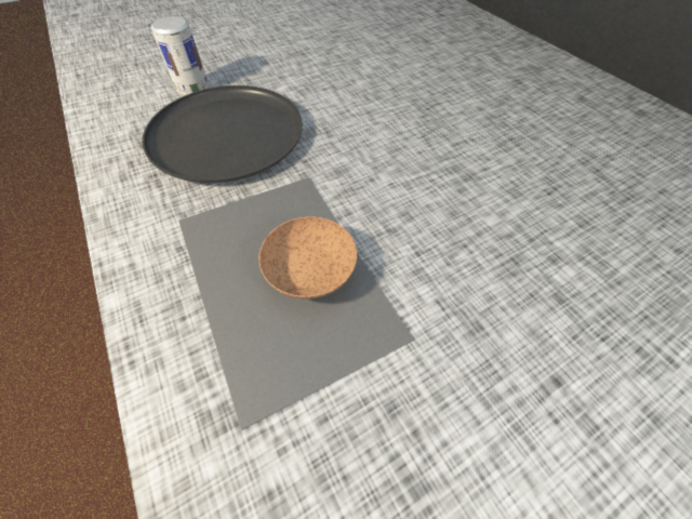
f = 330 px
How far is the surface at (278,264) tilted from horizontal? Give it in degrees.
31°
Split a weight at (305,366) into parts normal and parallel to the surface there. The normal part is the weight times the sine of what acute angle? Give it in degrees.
90°
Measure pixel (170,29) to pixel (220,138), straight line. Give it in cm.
20.5 cm
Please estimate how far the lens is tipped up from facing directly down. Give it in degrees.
34°
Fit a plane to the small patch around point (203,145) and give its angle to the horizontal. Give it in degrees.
0°
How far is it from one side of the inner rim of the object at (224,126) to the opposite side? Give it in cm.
27.2 cm
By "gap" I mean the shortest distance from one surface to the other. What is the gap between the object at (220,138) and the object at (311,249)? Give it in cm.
13.2 cm
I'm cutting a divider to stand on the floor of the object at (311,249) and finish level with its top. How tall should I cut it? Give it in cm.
3.0 cm
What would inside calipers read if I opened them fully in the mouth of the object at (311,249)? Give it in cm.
12.3 cm
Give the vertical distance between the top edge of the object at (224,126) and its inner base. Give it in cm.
1.7 cm
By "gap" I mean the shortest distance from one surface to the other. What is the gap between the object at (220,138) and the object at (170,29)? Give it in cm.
1.9 cm
